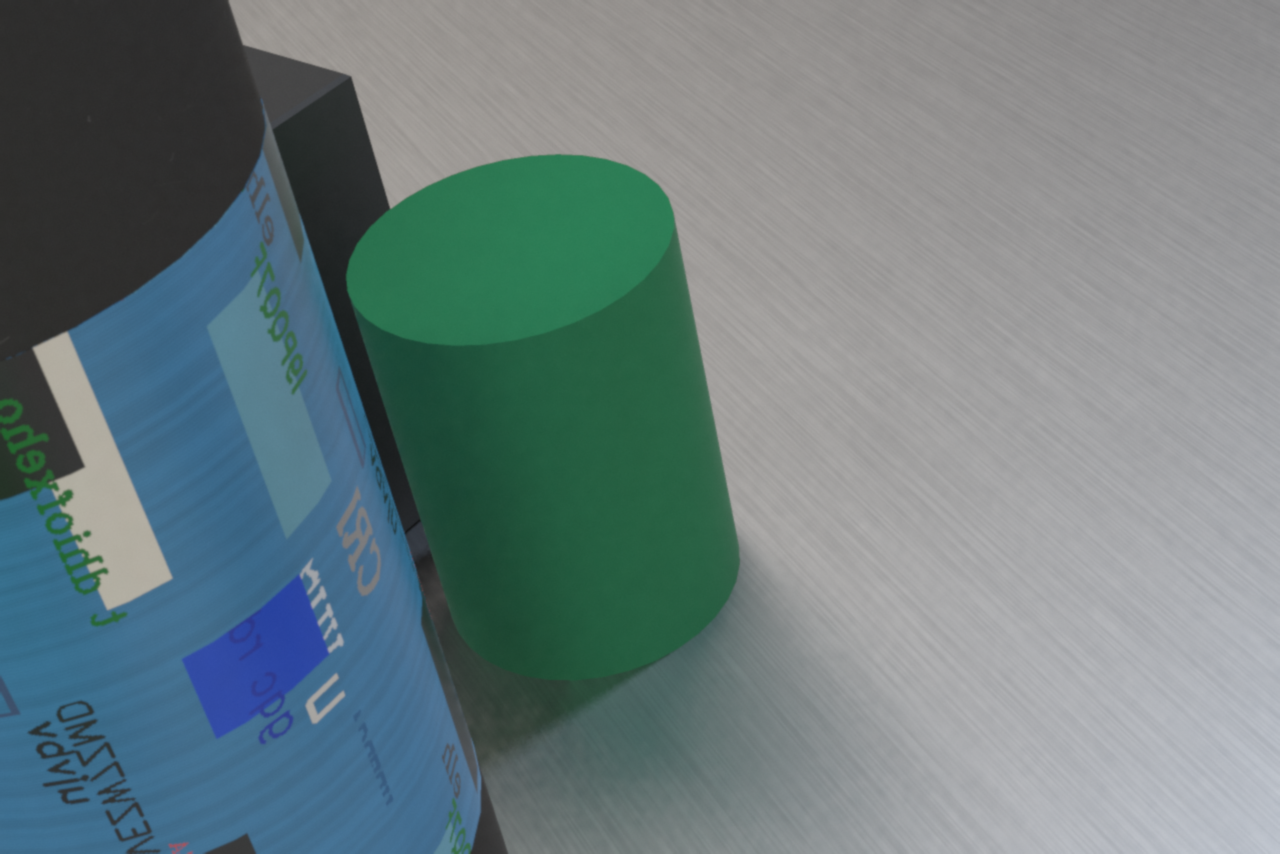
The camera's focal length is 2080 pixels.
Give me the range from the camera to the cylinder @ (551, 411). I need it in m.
0.335 m.
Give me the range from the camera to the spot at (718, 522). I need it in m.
0.373 m.
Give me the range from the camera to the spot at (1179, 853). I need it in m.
0.320 m.
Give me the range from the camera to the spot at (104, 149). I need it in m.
0.205 m.
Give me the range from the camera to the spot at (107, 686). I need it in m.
0.233 m.
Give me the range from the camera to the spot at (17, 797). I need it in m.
0.242 m.
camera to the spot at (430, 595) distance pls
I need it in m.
0.397 m.
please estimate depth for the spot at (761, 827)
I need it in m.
0.339 m.
